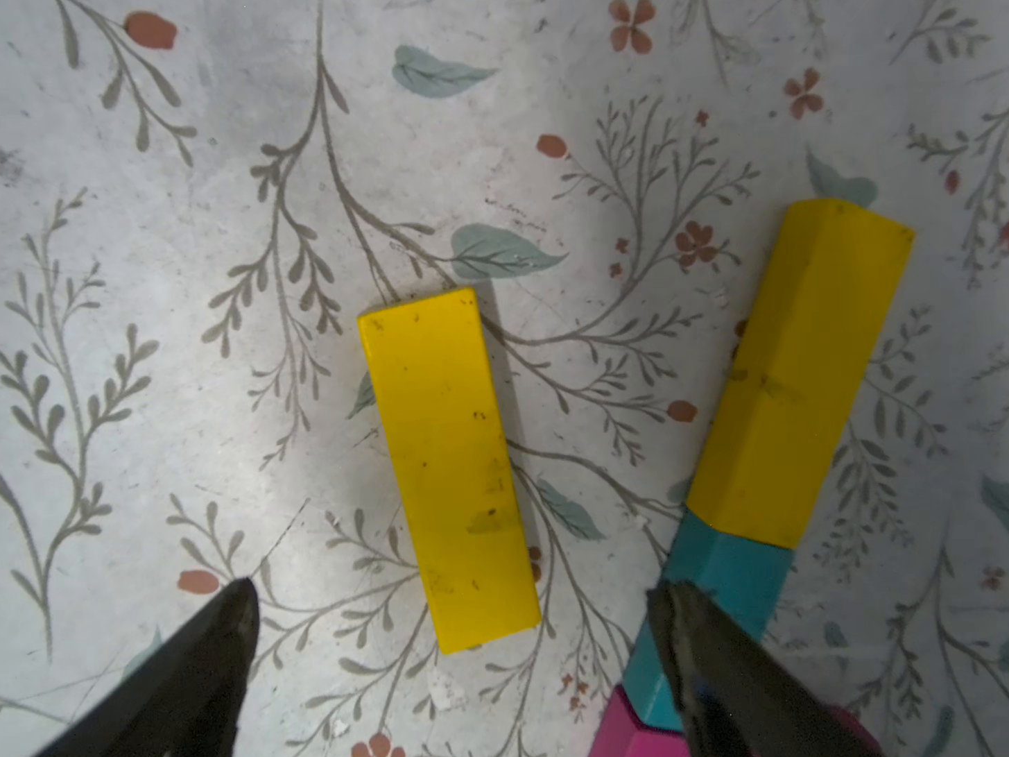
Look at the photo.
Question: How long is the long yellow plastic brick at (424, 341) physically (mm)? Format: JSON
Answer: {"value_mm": 88}

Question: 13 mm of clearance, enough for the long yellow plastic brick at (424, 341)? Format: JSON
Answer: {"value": false}

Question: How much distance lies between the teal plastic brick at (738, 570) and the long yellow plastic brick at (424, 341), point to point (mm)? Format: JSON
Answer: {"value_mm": 111}

